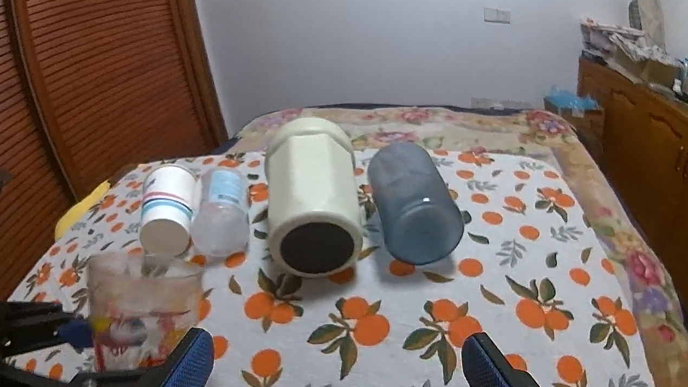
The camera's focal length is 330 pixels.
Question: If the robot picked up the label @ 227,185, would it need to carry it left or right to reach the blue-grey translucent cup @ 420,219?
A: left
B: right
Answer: B

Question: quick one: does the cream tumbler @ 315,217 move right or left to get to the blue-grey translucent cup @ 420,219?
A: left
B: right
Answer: B

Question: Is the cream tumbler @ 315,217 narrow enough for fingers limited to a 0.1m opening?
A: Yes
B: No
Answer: A

